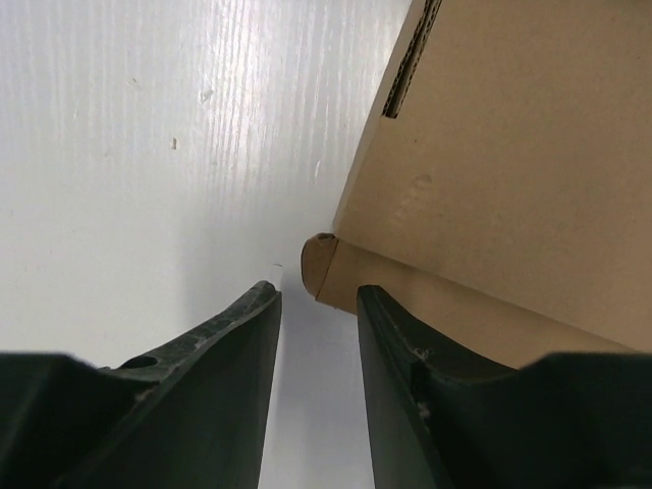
distance from the surface at (55, 319) to the surface at (560, 129) is roughly 20.9 cm
The distance between the lens and the surface at (294, 352) is 17.7 cm.
Depth-wise, of the surface at (107, 41) and the surface at (560, 129), the nearer is the surface at (560, 129).
In camera coordinates, the surface at (55, 319) has a depth of 17.8 cm.
Between the surface at (26, 146) and the surface at (557, 117), the one closer to the camera is the surface at (557, 117).
From the surface at (557, 117) to the surface at (26, 146) it is 19.3 cm.
The distance between the camera and the surface at (240, 67) comes out to 15.0 cm.
